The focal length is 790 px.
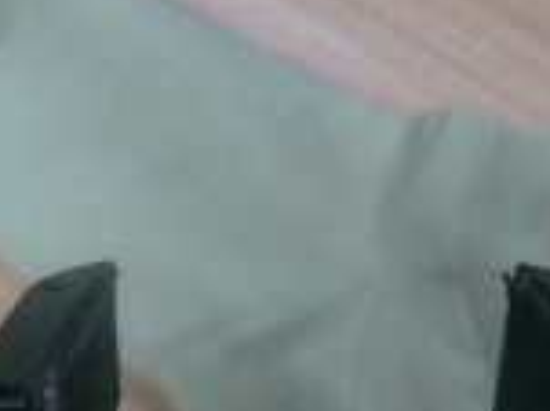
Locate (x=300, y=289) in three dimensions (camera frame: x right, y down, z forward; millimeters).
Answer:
(5, 17, 157)

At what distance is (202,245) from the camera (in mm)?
162

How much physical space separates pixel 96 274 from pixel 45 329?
0.66 inches

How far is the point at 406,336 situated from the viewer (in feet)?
0.499

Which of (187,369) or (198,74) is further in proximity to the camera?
(198,74)

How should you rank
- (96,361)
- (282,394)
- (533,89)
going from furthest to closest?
1. (533,89)
2. (282,394)
3. (96,361)

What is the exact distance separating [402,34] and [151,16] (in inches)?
2.28

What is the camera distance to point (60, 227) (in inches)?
6.44

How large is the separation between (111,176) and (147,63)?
30 millimetres

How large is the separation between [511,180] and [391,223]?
2.7 centimetres

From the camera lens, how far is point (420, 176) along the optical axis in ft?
0.553

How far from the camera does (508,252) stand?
0.159 meters

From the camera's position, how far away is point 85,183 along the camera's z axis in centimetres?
16.8

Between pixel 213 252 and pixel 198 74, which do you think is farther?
pixel 198 74

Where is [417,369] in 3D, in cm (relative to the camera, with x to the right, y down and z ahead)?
(2.7, 3.1, 14.9)

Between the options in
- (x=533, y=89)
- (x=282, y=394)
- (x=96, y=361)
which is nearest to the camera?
(x=96, y=361)

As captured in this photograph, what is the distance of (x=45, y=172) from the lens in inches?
6.69

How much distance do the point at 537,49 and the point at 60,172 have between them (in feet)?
0.355

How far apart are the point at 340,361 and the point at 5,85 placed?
9.8 centimetres

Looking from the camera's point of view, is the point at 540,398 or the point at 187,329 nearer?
the point at 540,398

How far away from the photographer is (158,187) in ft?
0.551

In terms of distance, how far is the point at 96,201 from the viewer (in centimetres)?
16.6

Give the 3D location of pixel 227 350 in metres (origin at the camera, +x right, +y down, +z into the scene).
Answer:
(-0.009, 0.028, 0.151)
